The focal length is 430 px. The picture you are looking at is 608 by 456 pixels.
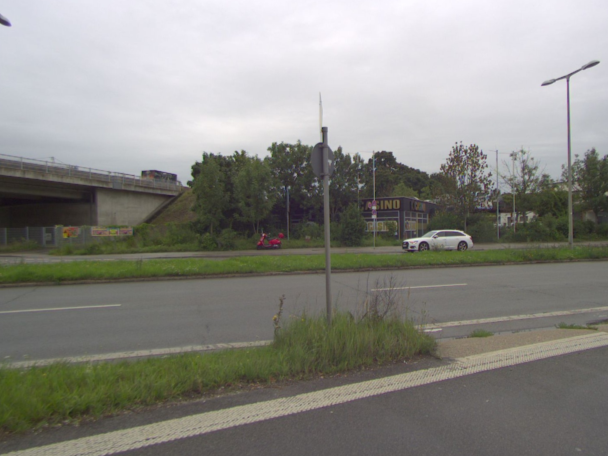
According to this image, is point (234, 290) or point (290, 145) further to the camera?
point (290, 145)

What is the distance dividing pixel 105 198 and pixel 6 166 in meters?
11.2

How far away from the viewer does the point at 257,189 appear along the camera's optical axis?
3261cm

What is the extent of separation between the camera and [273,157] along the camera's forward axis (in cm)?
4055

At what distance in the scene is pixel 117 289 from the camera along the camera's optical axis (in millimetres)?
10819

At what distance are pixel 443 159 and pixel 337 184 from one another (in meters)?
10.4

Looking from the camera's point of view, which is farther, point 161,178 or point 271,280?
point 161,178

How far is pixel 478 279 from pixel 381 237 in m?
24.3

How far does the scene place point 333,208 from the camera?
135 ft

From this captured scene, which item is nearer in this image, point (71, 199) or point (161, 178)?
point (71, 199)

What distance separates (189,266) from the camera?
13.6m

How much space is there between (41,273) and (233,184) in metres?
26.5

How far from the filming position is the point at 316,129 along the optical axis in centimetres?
496

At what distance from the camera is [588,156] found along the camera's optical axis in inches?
1706

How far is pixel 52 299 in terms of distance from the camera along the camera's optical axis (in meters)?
9.48

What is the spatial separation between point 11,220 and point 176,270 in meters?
53.6

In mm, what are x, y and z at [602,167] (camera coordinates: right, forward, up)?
(29549, 41239, 5799)

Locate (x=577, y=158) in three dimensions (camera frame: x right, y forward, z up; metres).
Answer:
(27.67, 42.27, 6.77)

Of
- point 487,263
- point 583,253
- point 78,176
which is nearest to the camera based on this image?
point 487,263

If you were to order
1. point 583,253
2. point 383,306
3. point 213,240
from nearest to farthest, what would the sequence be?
point 383,306
point 583,253
point 213,240

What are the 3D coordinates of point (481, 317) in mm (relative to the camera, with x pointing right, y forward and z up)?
(3130, 7423, -1509)

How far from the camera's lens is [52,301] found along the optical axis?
932 cm

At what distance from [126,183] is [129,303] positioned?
45579 millimetres
